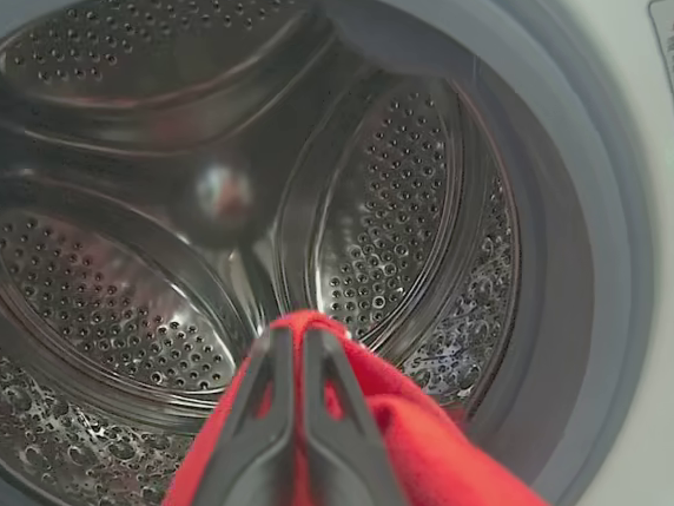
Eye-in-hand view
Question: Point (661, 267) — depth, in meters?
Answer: 0.223 meters

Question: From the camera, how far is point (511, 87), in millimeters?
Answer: 201 millimeters

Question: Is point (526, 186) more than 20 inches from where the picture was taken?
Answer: no

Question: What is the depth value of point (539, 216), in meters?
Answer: 0.229 meters

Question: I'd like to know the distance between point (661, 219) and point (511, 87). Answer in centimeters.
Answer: 7.4 centimeters

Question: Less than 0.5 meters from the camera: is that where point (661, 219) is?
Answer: yes

